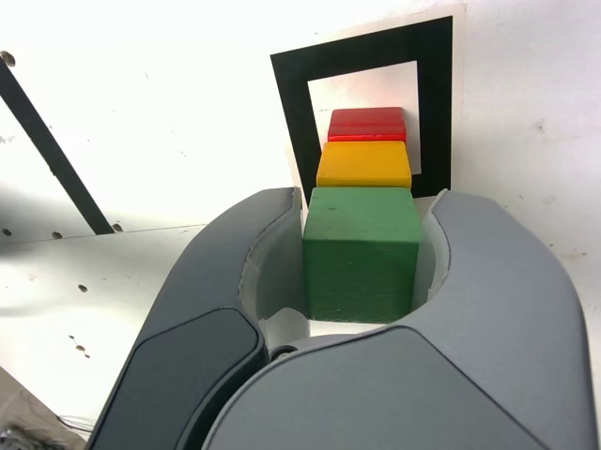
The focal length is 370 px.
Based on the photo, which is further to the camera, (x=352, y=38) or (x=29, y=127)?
(x=29, y=127)

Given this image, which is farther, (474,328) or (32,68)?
(32,68)

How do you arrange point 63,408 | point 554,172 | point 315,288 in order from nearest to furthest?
1. point 315,288
2. point 554,172
3. point 63,408

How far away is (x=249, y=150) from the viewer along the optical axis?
0.24 meters

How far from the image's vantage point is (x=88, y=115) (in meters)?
0.25

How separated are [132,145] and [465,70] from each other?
216mm

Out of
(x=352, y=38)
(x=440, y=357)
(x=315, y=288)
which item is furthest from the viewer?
(x=352, y=38)

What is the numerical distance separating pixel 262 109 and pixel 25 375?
52.5cm

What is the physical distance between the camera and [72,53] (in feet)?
0.73

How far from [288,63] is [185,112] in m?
0.07

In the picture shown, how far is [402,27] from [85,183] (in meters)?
0.25

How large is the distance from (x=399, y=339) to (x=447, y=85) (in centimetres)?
18.5

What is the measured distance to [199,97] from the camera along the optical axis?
228mm

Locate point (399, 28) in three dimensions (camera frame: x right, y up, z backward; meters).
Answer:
(0.053, 0.103, -0.190)

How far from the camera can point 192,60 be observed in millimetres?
215

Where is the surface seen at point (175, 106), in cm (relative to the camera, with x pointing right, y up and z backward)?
(-7.9, 7.6, -23.4)

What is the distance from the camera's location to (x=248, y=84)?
0.22m

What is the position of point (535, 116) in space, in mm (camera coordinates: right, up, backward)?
(135, 62, -206)

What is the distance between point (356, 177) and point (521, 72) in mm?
123

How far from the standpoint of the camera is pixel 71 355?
0.45m

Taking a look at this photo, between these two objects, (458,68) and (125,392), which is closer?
(125,392)

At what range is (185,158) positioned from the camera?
0.26 meters

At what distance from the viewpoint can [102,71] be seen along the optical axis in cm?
22.7
